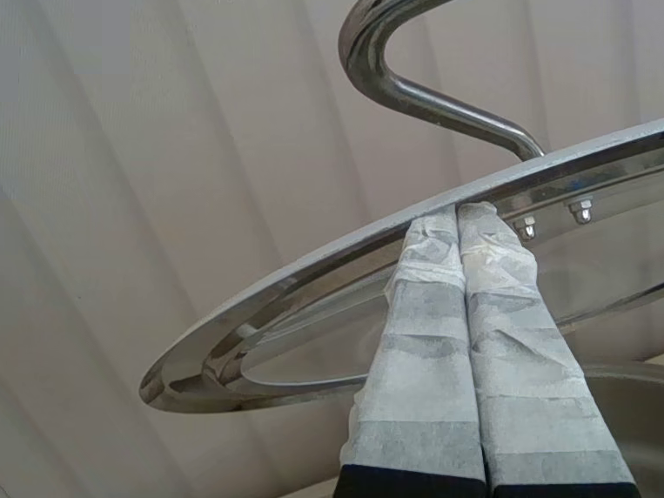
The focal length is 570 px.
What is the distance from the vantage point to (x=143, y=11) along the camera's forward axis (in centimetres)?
36.6

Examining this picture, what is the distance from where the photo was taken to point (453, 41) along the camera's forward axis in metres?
0.385

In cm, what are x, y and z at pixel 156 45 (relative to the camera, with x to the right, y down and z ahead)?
(-10.9, -12.8, 37.4)

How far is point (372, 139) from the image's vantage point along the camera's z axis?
41.0 centimetres

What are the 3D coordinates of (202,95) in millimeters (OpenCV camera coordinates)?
(-84, -101, 388)

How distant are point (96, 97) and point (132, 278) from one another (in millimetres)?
129

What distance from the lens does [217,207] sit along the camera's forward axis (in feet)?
1.380

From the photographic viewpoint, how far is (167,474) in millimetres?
510

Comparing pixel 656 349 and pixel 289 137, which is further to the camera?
pixel 656 349

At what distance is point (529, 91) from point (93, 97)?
0.298 m

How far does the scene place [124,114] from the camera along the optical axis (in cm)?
38.9

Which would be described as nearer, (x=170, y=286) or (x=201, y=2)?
(x=201, y=2)

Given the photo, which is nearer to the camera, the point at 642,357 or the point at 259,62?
the point at 259,62

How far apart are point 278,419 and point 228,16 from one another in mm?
322

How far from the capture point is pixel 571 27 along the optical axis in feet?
1.273

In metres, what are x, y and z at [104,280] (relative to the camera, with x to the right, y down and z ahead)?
(-0.163, 0.023, 0.435)

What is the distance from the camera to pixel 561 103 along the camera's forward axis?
410mm

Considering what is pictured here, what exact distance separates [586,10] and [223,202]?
0.966ft

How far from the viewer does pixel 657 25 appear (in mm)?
392

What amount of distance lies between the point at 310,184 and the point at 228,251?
8.0cm

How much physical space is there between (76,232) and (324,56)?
0.691 feet
